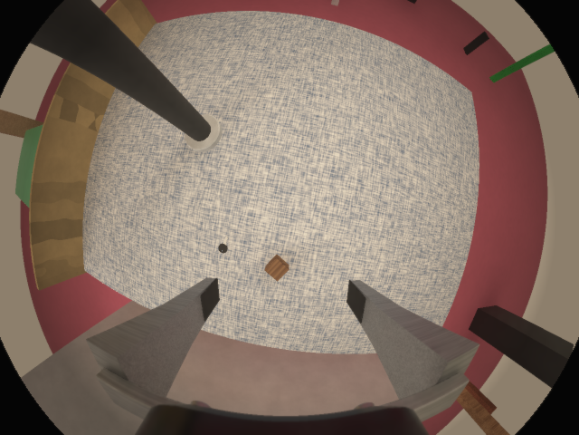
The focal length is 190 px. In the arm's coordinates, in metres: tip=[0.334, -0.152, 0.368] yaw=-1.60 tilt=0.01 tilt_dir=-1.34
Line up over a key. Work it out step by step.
Key: at (223, 246)
Where the gripper would land: (283, 233)
Gap right in the image ≈ -0.131 m
Gap up in the image ≈ -0.032 m
Image right, in the arm's axes = (cos(yaw), sin(yaw)) = (cos(-1.60), sin(-1.60)) = (-0.029, -1.000)
Image up, in the arm's axes = (-sin(yaw), cos(yaw)) = (1.000, -0.029)
Move = gap right × image right + gap up × image up = -0.131 × (-0.029, -1.000) + (-0.032) × (1.000, -0.029) = (-0.028, 0.132) m
New position = tip + move = (0.334, -0.152) + (-0.028, 0.132) = (0.306, -0.020) m
Distance to move = √((-0.028)² + 0.132²) = 0.135 m
Lined up already (within 0.02 m)? 0.135 ≥ 0.02, so no
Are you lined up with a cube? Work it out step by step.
Cube: at (277, 267)
Where the gripper would land: (283, 233)
Gap right in the image ≈ -0.011 m
Gap up in the image ≈ -0.065 m
Image right, in the arm's axes = (cos(yaw), sin(yaw)) = (cos(-1.60), sin(-1.60)) = (-0.029, -1.000)
Image up, in the arm's axes = (-sin(yaw), cos(yaw)) = (1.000, -0.029)
Move = gap right × image right + gap up × image up = -0.011 × (-0.029, -1.000) + (-0.065) × (1.000, -0.029) = (-0.065, 0.013) m
New position = tip + move = (0.334, -0.152) + (-0.065, 0.013) = (0.269, -0.139) m
Distance to move = √((-0.065)² + 0.013²) = 0.066 m
Lined up (within 0.02 m)? 0.066 ≥ 0.02, so no
